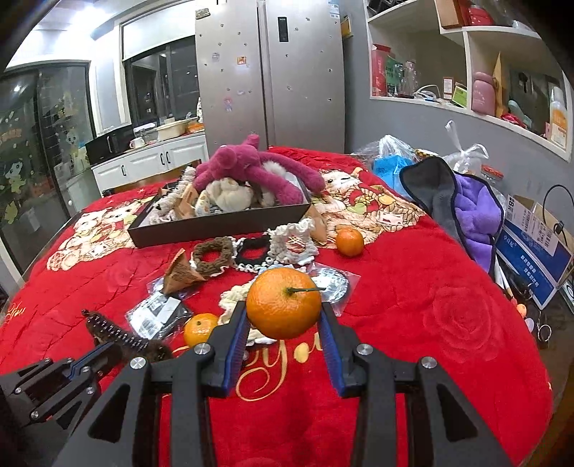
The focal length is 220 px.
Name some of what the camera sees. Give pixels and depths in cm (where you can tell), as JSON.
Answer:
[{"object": "box", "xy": [535, 251]}, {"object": "large orange", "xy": [283, 298], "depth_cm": 10.1}]

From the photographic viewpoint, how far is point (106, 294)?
0.781 ft

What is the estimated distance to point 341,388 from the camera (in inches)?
2.40

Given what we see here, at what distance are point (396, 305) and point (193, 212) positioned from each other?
0.329m

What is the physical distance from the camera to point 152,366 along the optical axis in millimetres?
65

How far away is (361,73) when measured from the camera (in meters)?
0.916

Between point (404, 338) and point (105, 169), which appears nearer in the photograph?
point (404, 338)

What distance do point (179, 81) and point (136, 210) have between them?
201.0 centimetres

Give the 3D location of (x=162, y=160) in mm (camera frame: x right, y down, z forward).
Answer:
(-1025, -752, 1581)

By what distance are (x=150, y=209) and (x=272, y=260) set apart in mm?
298

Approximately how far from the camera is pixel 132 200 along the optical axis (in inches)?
20.07

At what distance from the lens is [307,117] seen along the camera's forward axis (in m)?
1.184

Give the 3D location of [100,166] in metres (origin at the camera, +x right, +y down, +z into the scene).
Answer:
(-1.735, -0.781, 1.459)

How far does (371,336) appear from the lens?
0.601ft

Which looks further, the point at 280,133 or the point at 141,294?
the point at 280,133

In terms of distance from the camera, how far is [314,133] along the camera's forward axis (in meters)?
1.250

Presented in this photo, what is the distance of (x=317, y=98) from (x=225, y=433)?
146.9cm

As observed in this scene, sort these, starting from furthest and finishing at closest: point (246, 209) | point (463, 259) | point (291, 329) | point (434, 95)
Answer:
point (434, 95) → point (246, 209) → point (463, 259) → point (291, 329)
